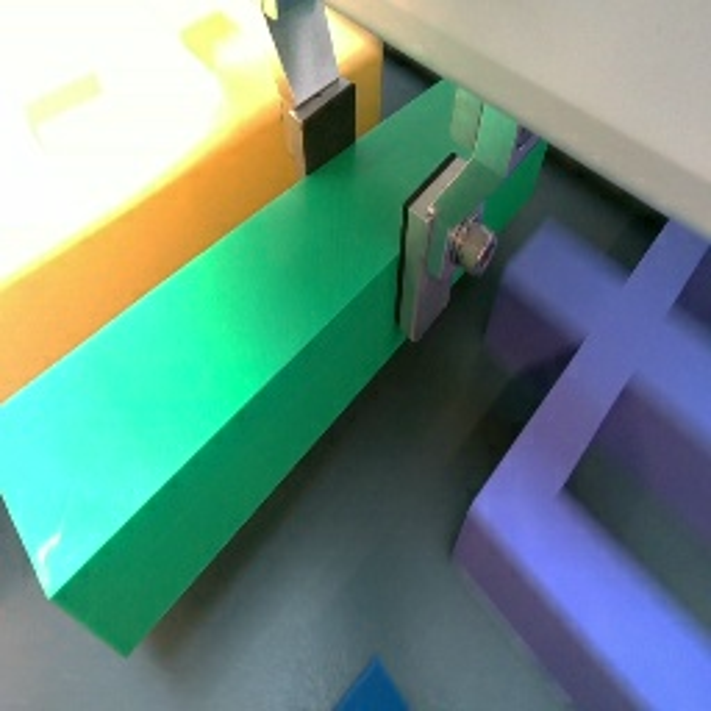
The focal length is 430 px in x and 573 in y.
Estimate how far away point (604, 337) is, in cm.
14.2
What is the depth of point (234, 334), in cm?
11.9
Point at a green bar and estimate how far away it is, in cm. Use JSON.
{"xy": [129, 465], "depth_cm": 9.9}
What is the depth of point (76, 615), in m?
0.093
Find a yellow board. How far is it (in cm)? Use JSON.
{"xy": [123, 156], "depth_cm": 14.9}
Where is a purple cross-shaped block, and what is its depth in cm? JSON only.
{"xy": [637, 381], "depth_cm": 13.4}
